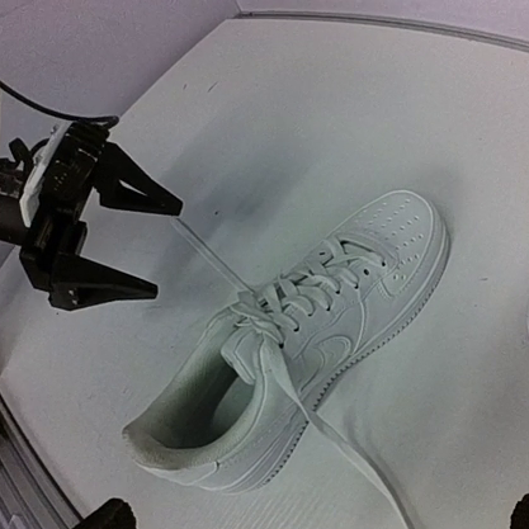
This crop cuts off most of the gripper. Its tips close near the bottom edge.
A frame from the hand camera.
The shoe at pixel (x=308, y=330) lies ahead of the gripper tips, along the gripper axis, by 159 mm.
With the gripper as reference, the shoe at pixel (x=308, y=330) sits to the left.
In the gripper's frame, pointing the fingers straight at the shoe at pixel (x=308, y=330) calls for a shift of 11 mm to the left and 38 mm down.
